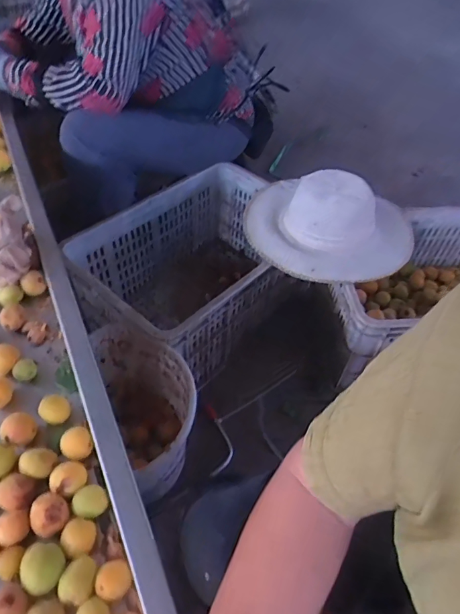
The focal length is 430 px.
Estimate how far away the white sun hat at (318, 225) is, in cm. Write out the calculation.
Opposite edges: (243, 227), (412, 228)
Physical size: about 38.0 cm
Size in the image = sqrt((412 - 243)^2 + (228 - 227)^2) = 169 px
Depth = focal length * physical size / size in the image = 430 * 38.0 / 169 = 96.7 cm
